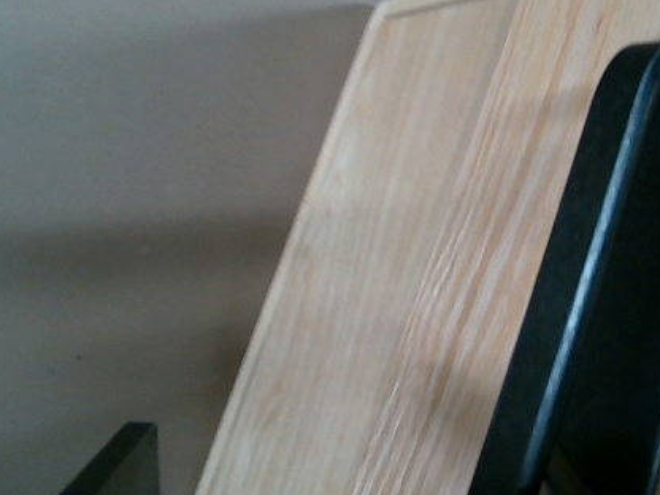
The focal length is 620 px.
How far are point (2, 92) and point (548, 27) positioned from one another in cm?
23.3

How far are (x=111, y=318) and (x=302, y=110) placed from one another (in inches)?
5.88

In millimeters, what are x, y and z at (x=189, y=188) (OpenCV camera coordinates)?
(-73, -32, 327)

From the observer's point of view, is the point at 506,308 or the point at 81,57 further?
the point at 81,57

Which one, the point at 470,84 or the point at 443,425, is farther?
the point at 470,84

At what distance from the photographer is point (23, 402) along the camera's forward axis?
1.016 feet

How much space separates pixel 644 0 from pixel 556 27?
0.03m

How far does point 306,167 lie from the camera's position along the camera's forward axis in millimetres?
356

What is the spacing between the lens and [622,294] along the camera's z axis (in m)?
0.14

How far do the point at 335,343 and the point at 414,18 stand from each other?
0.18 meters

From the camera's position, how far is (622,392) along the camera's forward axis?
0.14m

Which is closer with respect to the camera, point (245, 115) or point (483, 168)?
point (483, 168)

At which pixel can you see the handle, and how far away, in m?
(613, 326), 0.140 m

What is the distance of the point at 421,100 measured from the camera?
301mm

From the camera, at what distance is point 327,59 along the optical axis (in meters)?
0.35

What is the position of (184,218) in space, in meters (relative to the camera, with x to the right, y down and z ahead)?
(-0.075, -0.016, 0.329)

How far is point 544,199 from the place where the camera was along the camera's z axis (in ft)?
0.59

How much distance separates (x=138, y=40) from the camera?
0.990 feet
